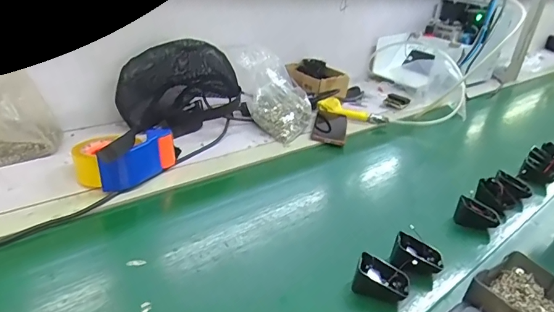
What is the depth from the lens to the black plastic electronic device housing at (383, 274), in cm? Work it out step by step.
Opposite edges: (355, 271), (409, 287)
Actual size parallel to the image plane ≈ 7.1 cm
Size in pixels = √((409 − 355)² + (287 − 271)²) = 56 px
Focal length ≈ 420 px
Depth = focal length × actual size / size in pixels = 420 × 7.1 / 56 = 53.2 cm
